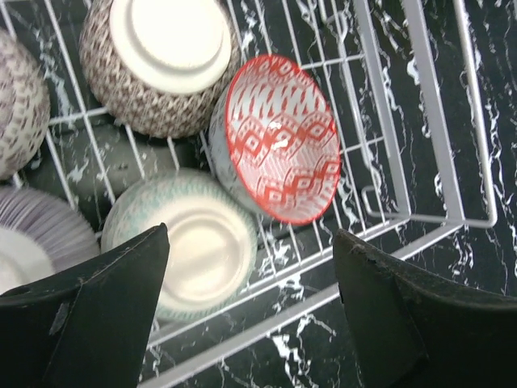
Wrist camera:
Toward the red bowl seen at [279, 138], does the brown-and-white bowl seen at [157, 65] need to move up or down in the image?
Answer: Down.
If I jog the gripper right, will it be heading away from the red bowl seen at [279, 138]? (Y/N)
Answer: N.
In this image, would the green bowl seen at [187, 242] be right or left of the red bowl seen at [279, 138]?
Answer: Left.
